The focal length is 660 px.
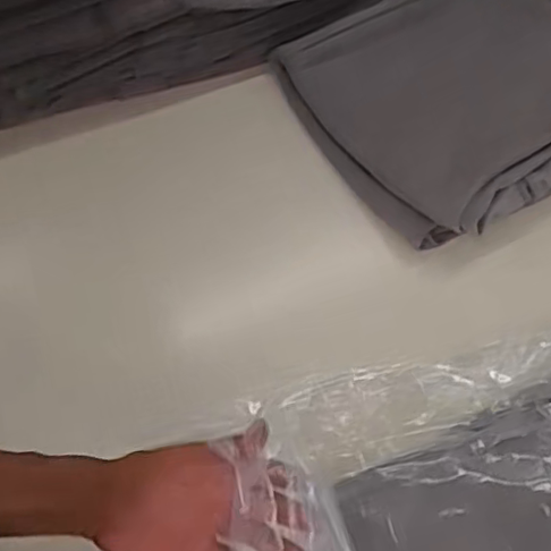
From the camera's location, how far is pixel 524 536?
0.575 m

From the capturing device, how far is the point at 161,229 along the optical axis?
943 millimetres

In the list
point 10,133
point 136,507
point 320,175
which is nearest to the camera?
point 136,507

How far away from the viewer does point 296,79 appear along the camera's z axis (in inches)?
30.46

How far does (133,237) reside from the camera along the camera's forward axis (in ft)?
3.108

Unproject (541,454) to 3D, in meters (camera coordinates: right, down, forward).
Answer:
(0.241, 0.161, 0.601)

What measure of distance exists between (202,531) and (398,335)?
59.4 cm

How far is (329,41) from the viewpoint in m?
0.763

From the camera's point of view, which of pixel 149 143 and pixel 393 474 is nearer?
pixel 393 474

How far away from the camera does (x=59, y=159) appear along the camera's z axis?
808 millimetres

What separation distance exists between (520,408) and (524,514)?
93 mm

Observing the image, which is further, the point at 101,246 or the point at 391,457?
the point at 101,246

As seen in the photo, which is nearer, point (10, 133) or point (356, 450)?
point (356, 450)

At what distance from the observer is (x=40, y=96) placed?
72.6 centimetres

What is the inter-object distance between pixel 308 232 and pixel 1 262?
443mm

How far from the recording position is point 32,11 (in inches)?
25.30

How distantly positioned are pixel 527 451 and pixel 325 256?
1.528 feet

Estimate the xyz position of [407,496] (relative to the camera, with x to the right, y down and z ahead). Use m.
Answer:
(0.115, 0.191, 0.577)

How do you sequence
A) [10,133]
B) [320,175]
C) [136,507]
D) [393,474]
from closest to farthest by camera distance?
[136,507] → [393,474] → [10,133] → [320,175]

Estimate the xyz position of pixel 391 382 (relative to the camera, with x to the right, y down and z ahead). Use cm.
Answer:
(11.3, 10.4, 64.9)

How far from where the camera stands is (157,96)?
2.585 ft

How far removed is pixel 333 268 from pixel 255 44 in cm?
35.6

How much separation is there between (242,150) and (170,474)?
51.6 centimetres
